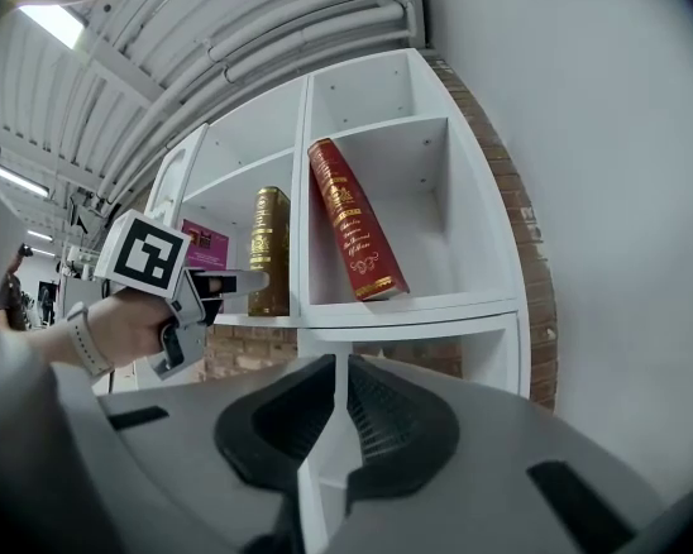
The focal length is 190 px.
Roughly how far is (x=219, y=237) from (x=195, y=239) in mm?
86

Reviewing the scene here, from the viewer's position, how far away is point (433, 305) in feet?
0.706

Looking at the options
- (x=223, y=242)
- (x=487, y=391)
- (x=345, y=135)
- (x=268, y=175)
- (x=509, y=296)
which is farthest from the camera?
(x=223, y=242)

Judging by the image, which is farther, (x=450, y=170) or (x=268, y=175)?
(x=268, y=175)

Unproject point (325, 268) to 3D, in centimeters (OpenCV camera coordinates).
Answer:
(-3.6, -1.4, 32.4)

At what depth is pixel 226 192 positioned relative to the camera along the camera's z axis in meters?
0.417

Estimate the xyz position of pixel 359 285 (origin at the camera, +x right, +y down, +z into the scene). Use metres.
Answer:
(0.015, 0.009, 0.218)

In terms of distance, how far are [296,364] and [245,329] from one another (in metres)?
0.672

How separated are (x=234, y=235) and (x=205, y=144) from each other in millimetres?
339

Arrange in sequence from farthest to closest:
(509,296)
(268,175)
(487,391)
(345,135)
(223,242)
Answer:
(223,242)
(268,175)
(345,135)
(509,296)
(487,391)

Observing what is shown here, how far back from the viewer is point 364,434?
0.093 metres

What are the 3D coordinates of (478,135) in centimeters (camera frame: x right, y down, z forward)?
(48.2, -50.3, 50.5)

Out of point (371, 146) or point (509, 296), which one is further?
point (371, 146)

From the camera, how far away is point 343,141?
11.76 inches

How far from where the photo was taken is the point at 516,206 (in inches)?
17.71

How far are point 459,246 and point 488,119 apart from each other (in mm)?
653

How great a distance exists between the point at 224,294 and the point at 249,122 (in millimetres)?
636

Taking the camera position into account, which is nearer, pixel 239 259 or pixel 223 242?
pixel 223 242

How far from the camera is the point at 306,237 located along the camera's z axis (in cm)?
27.9

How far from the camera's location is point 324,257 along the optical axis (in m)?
0.322

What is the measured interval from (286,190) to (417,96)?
43.1 centimetres

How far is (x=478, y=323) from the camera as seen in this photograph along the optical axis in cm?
19.7

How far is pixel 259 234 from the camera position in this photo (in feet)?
0.942
